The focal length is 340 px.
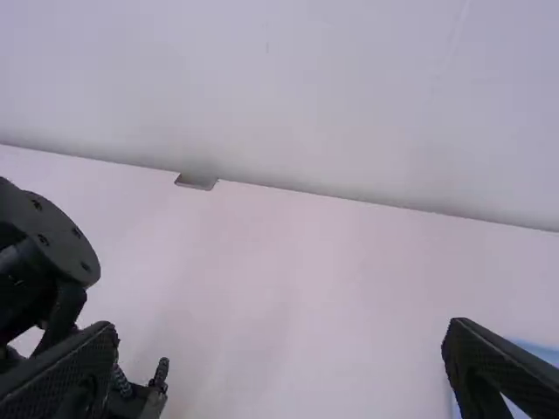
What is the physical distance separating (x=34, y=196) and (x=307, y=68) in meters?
0.342

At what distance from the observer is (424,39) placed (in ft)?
1.216

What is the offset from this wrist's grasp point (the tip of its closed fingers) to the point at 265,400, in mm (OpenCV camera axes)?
(-14, 139, 221)

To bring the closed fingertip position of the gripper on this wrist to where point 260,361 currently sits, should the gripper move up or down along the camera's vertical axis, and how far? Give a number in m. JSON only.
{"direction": "down", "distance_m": 0.113}

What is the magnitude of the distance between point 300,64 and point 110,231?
0.338m

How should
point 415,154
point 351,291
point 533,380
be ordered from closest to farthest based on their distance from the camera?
1. point 533,380
2. point 351,291
3. point 415,154

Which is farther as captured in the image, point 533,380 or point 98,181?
point 98,181

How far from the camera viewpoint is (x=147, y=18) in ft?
1.432

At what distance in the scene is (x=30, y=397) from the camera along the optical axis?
6.4 cm

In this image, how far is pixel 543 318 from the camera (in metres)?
0.374

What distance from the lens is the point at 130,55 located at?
47.7 cm

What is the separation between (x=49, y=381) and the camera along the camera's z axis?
0.226 feet

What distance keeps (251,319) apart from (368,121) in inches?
11.36

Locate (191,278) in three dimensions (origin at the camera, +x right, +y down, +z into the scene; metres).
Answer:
(-0.107, 0.079, 0.414)

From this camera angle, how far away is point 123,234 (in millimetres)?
468

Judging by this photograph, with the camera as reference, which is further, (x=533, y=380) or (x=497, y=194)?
(x=497, y=194)

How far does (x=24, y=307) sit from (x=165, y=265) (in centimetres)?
27.6

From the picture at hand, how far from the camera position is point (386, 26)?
1.221 ft

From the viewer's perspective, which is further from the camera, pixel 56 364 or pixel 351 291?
pixel 351 291

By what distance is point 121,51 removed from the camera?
475 millimetres

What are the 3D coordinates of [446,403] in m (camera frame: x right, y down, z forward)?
(0.153, 0.175, 0.312)

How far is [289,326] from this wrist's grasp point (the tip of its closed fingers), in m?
0.288

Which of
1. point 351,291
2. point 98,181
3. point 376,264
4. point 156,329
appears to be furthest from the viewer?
point 98,181

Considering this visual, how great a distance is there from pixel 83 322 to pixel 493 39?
53.3 cm

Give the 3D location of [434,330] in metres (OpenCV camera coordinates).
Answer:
(0.165, 0.125, 0.364)

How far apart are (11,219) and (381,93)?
39.6 centimetres

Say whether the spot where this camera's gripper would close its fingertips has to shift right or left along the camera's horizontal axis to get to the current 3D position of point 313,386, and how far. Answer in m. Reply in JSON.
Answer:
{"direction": "right", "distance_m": 0.030}
